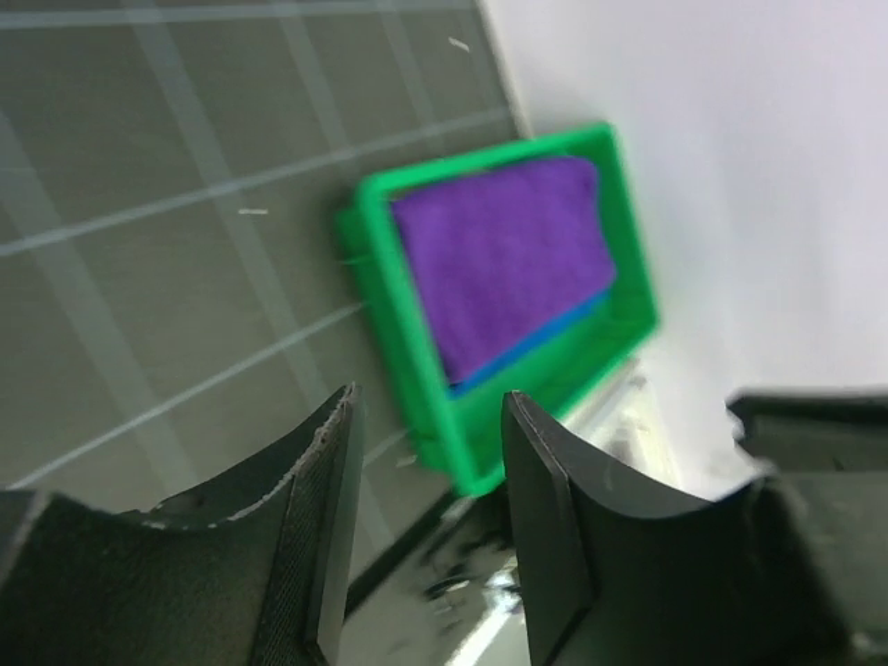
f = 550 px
1. From the wrist camera view, how far is the green tray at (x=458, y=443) from the fingertips?
A) 10.1 inches
B) 14.7 inches
A)
2. From the wrist camera view, how far is the purple towel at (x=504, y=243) from the fingertips?
A) 13.1 inches
B) 6.2 inches
C) 58.7 inches
D) 27.8 inches
A)
